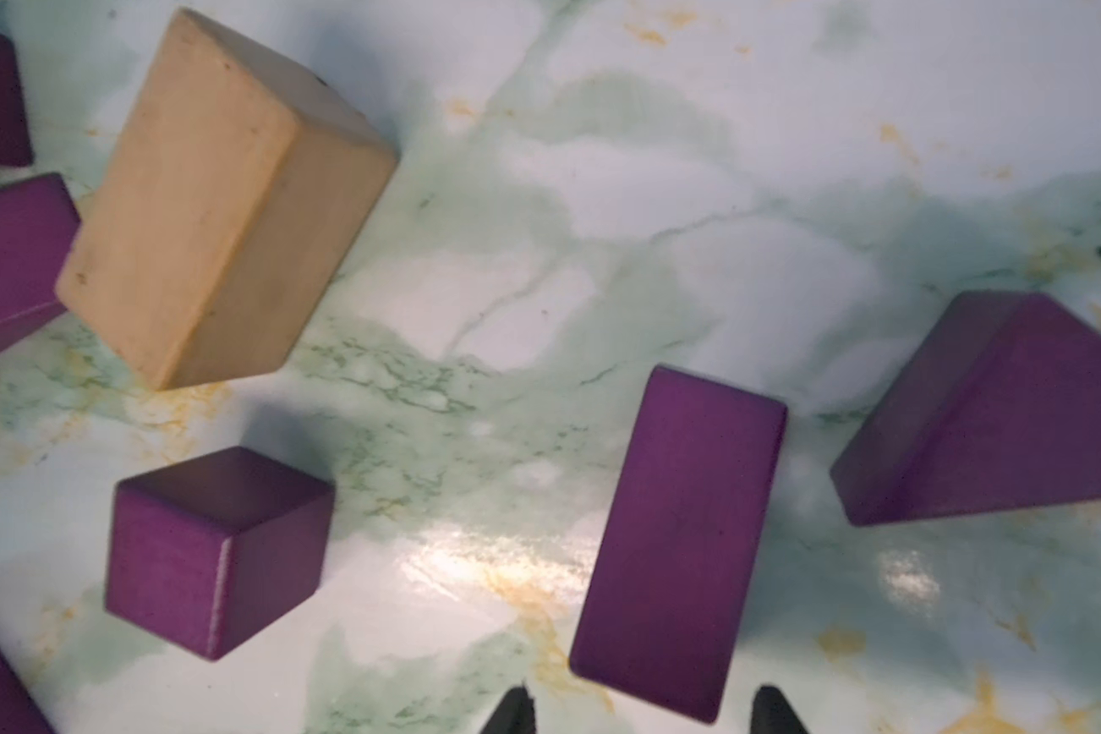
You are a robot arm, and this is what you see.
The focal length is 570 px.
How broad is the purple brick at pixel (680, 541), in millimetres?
30 millimetres

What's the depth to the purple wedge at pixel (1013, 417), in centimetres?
8.4 centimetres

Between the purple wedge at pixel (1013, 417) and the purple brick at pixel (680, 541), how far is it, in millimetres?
59 millimetres

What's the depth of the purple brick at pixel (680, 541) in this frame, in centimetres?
11.2 centimetres

